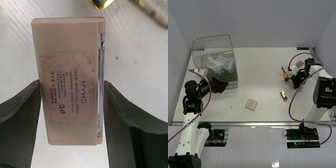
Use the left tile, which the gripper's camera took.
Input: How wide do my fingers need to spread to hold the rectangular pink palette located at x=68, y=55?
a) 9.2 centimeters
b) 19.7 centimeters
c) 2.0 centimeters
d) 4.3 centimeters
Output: d) 4.3 centimeters
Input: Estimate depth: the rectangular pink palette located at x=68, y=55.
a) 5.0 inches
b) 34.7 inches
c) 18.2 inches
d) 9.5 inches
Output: a) 5.0 inches
